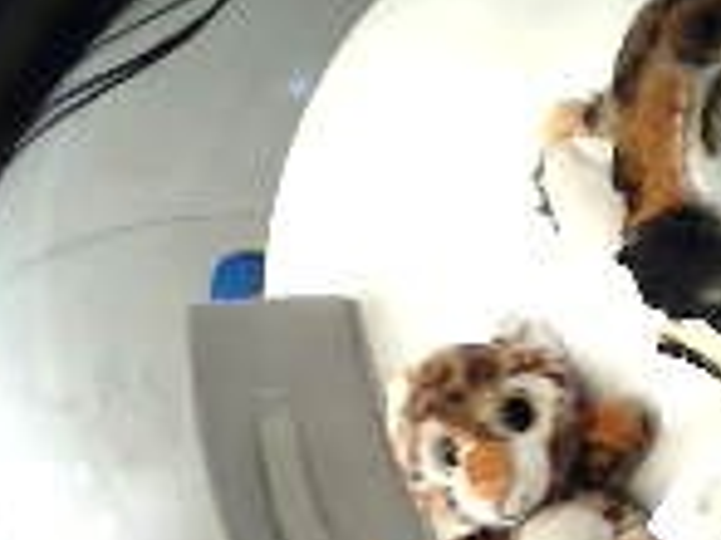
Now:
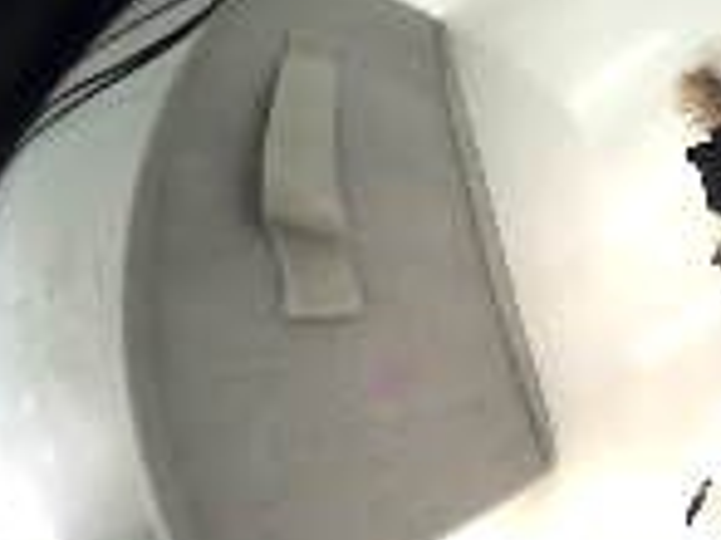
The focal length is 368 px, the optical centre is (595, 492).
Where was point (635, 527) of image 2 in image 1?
out of view
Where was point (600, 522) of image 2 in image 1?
out of view
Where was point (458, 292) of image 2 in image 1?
[396, 538]
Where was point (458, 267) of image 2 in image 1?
[394, 523]
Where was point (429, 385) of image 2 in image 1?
out of view
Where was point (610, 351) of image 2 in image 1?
out of view
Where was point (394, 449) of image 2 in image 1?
out of view
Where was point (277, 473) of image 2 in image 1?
out of view
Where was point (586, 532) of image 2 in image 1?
out of view
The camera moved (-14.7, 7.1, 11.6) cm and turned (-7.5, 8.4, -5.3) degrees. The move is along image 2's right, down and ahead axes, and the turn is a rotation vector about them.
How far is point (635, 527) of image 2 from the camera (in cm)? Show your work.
Same point in image 1: out of view, so can't triangulate
Depth by eye ≈ 18.5 cm
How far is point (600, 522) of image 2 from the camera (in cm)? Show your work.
Same point in image 1: out of view, so can't triangulate
Depth by eye ≈ 19.3 cm
